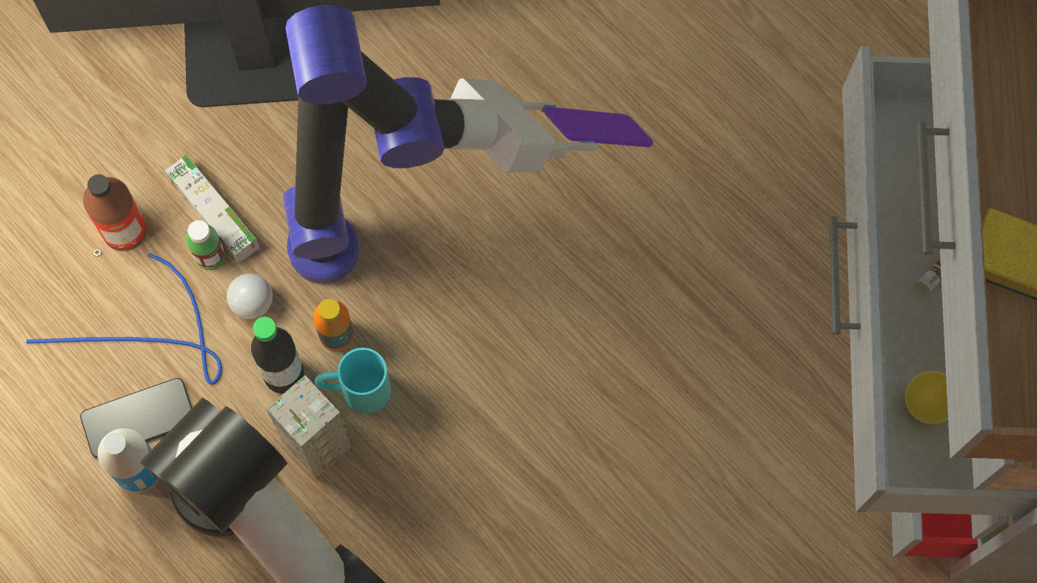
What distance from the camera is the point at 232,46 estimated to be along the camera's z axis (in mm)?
2655

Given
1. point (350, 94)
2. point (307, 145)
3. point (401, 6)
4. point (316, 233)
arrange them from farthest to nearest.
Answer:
point (401, 6) → point (316, 233) → point (307, 145) → point (350, 94)

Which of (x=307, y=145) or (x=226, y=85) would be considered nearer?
(x=307, y=145)

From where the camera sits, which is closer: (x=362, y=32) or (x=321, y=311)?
(x=321, y=311)

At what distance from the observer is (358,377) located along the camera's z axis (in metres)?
2.584

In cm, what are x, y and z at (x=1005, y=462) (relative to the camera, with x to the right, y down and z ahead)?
(53.7, 18.8, 194.2)

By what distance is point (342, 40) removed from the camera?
2016mm

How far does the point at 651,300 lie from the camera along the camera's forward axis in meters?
2.632

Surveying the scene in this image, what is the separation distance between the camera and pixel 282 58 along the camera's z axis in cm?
274.0

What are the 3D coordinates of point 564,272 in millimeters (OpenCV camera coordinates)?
(69, -28, 2644)

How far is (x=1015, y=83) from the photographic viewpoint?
206.3 centimetres

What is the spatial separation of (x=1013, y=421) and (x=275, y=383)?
3.516 ft

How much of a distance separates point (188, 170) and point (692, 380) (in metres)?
0.815

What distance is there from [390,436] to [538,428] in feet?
0.708

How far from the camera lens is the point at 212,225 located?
103.09 inches

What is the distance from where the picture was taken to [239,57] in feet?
8.825

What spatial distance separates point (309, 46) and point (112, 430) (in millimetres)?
803
